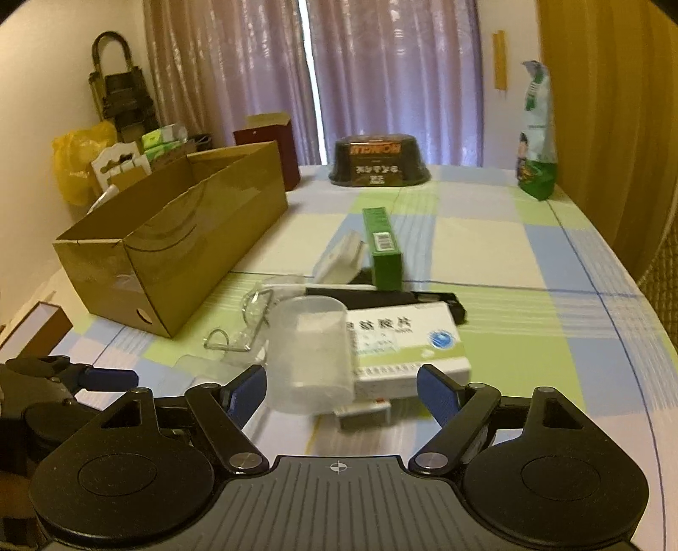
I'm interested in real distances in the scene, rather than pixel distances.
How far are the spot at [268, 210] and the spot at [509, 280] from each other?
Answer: Roughly 375 millimetres.
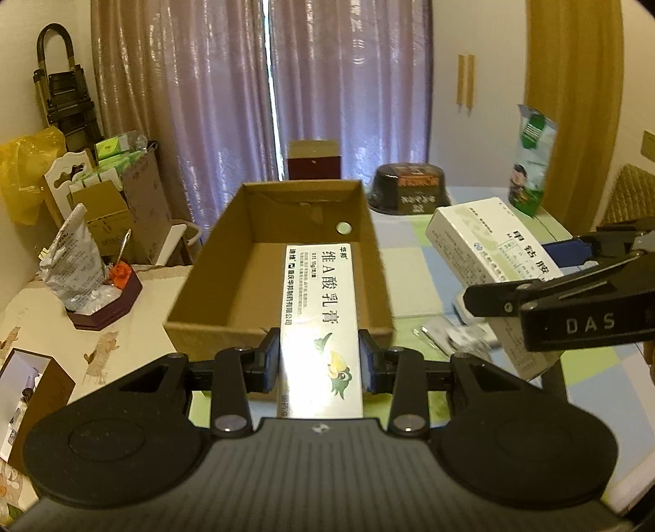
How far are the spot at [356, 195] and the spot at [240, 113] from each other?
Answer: Roughly 1227 millimetres.
